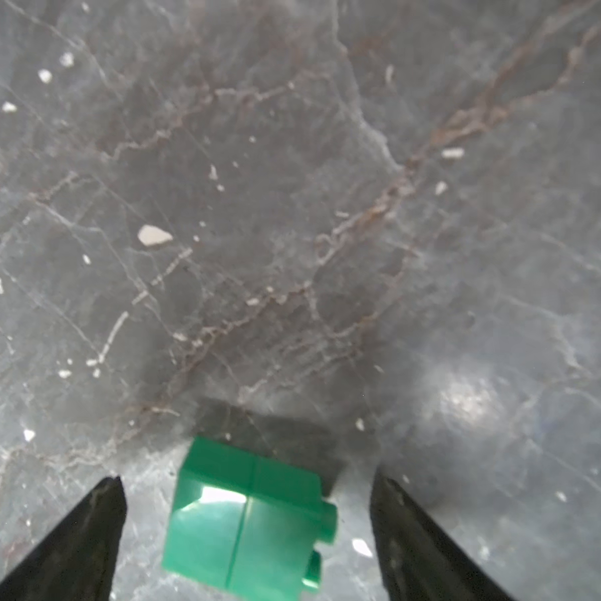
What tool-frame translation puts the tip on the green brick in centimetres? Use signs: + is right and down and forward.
[-0.2, 0.0, -0.7]
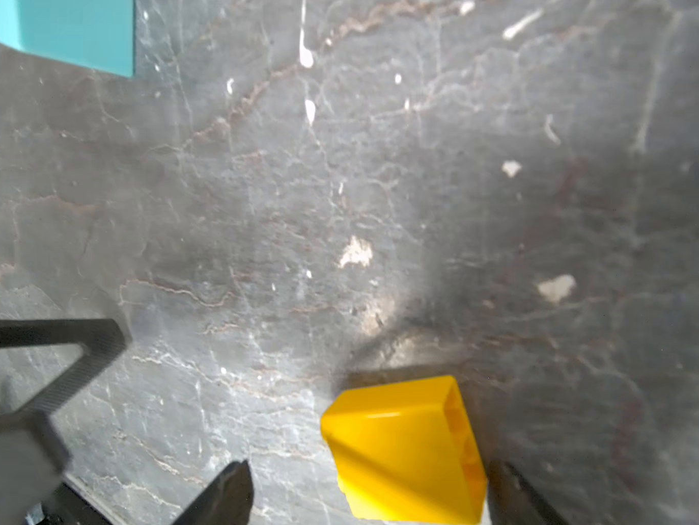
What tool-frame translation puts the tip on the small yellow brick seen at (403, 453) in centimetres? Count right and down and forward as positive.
[0.7, -1.0, -0.1]
